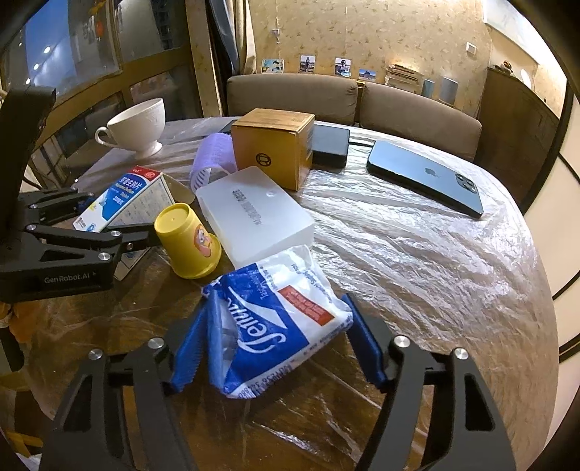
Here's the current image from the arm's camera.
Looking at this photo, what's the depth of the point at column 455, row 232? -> approx. 15.4 cm
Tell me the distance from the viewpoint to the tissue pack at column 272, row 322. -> approx. 9.2 cm
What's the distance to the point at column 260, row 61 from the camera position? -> approx. 130.8 cm
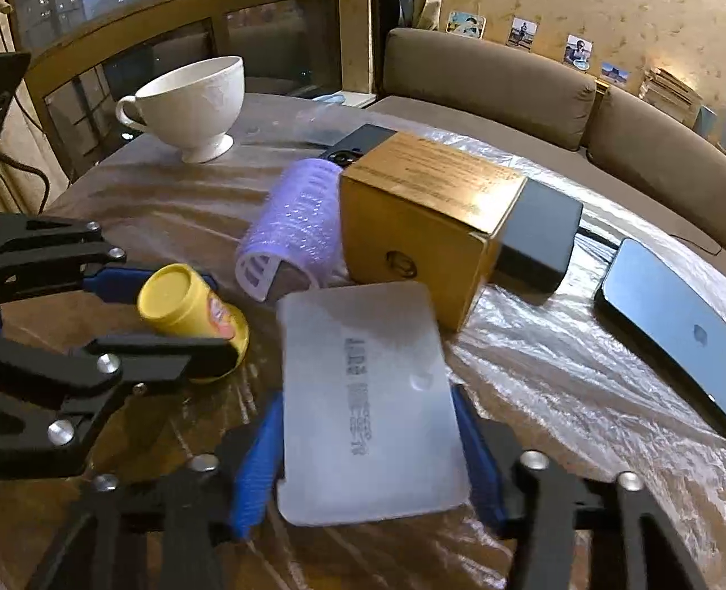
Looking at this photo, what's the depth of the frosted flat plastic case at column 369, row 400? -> approx. 9.4 cm
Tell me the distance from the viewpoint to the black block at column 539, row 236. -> approx. 15.4 cm
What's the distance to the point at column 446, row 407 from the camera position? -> approx. 9.2 cm
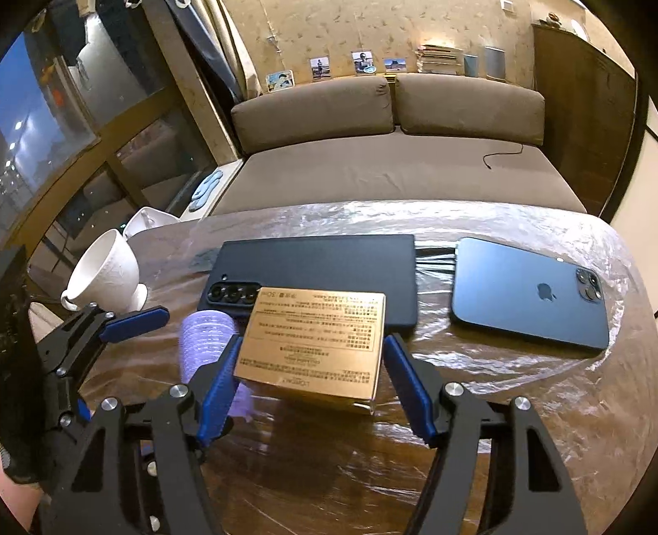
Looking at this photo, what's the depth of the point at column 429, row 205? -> approx. 20.3 cm
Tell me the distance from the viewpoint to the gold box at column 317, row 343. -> approx. 8.9 cm
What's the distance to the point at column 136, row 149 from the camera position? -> approx. 90.0 cm
